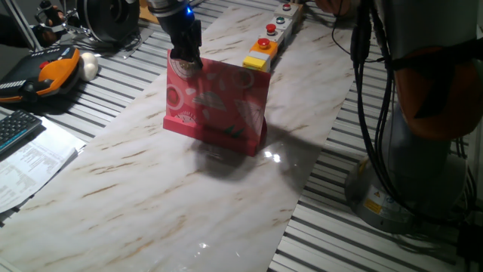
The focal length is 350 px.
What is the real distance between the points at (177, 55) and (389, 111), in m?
0.455
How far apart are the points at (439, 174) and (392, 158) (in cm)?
8.8
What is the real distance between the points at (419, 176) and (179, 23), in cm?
56.1
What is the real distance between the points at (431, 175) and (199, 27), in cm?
58.4
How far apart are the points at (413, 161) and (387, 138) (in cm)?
6.5
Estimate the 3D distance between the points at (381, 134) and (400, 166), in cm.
7.3
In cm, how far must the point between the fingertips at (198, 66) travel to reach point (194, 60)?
3.6
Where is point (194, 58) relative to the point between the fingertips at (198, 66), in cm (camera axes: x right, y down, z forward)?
-0.5, -0.9, -4.4
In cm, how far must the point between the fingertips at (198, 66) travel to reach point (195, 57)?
4.6
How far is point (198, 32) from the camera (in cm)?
81.2
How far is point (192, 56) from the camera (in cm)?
80.2
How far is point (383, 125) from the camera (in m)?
0.706
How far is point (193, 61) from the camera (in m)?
0.817
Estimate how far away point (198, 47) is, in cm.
81.5
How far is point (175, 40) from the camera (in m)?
0.748
